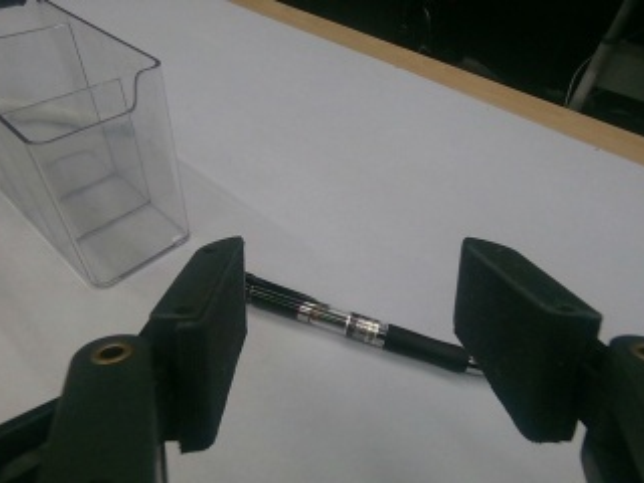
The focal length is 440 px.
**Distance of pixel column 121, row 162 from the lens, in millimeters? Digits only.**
187

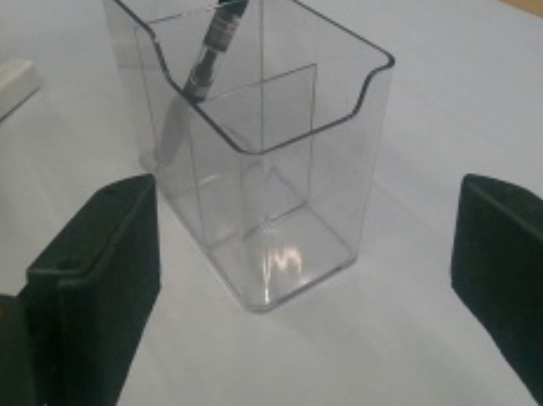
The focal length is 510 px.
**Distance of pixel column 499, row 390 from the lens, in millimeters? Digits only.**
195

